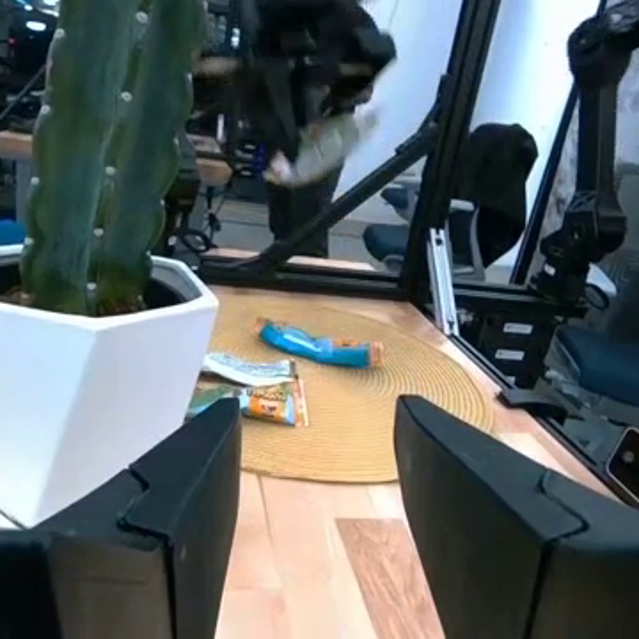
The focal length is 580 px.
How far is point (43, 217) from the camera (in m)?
0.271
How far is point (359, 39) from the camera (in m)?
0.444
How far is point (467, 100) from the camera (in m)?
0.733
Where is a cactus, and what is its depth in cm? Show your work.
Pixel: (126, 41)
Edge pixels: (35, 139), (178, 165)
Size in the image = √((178 − 35)² + (165 − 139)²) = 145 px
True size ≈ 6.5 cm
Depth = focal length × true size / size in the image = 580 × 6.5 / 145 = 26.0 cm
